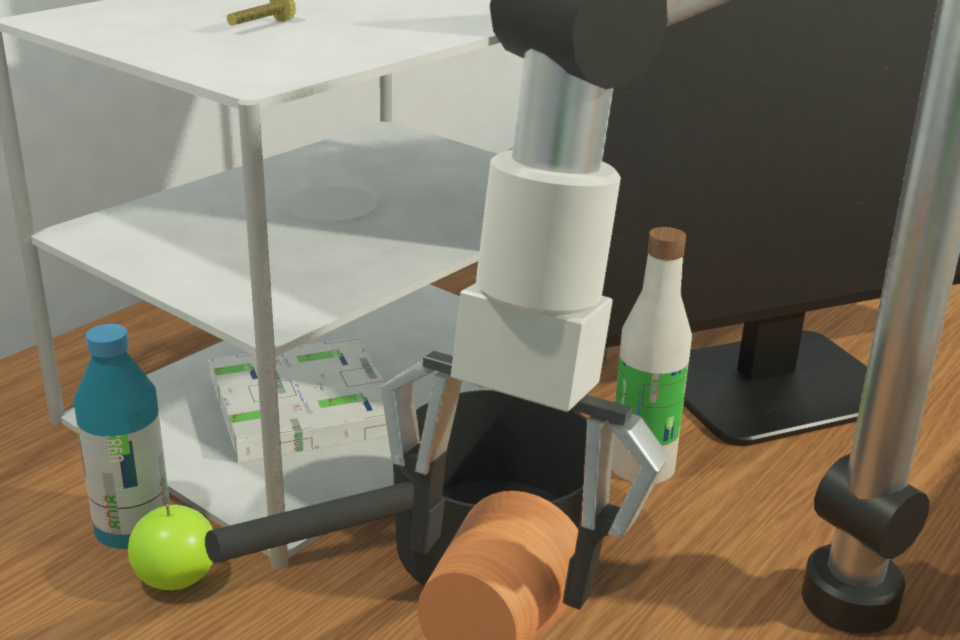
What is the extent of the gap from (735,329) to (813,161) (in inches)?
11.10

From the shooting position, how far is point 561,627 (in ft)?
2.857

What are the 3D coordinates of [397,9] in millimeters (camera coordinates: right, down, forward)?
(-71, -269, 999)

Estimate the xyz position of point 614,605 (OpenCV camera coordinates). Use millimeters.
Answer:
(104, 221, 894)

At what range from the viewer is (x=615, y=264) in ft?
3.416

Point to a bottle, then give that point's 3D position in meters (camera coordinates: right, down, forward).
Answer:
[655,353], at (0.148, 0.028, 0.976)

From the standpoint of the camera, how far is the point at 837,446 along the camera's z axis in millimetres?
1101

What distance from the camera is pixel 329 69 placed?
0.825 metres

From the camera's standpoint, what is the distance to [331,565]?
3.042ft

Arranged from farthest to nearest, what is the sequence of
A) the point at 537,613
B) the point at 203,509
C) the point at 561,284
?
the point at 203,509, the point at 537,613, the point at 561,284

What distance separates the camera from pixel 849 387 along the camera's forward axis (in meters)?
1.180

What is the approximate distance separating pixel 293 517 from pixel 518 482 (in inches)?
11.10

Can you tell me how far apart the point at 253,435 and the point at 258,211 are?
1.036 ft

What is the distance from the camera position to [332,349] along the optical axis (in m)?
1.180

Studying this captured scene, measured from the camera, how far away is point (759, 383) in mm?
1182

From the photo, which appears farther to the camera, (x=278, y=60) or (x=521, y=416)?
(x=521, y=416)

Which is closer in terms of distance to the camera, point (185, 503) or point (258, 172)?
point (258, 172)

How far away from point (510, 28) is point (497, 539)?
26.6cm
